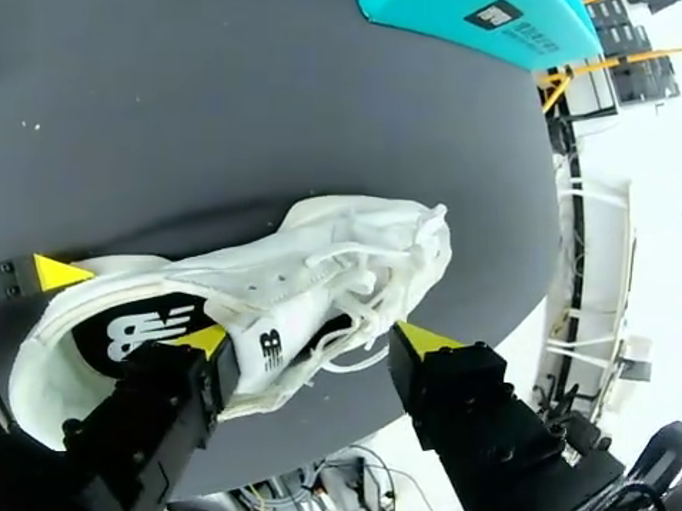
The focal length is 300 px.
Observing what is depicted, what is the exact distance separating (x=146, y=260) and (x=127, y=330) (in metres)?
0.05

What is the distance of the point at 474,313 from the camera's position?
33.9cm

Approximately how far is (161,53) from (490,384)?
0.26 metres

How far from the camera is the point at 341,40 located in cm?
21.7

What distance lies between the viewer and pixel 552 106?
193.2cm

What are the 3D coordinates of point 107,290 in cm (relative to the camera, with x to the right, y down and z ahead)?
(-10.1, 1.9, 10.3)

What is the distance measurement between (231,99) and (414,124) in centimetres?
16.9

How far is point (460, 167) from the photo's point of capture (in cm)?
29.9

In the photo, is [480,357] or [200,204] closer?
[480,357]

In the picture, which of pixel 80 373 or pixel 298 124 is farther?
pixel 298 124

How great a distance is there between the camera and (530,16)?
0.20 m

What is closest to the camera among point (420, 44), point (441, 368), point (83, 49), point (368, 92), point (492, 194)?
point (441, 368)

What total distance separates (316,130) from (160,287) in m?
0.16

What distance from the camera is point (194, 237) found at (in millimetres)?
185

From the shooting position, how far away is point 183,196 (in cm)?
17.7

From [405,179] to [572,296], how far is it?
11.002ft

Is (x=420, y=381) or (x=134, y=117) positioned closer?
(x=420, y=381)

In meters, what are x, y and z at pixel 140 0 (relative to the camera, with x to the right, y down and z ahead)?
(-0.153, -0.191, 0.129)

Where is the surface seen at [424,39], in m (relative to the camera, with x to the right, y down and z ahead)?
(0.098, -0.233, 0.262)

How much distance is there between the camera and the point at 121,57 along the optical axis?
136 mm

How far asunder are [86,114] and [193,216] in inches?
4.34

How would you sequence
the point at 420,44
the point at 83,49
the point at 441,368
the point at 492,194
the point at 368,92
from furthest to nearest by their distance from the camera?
the point at 492,194 → the point at 420,44 → the point at 368,92 → the point at 83,49 → the point at 441,368

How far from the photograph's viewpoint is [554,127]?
1610 millimetres
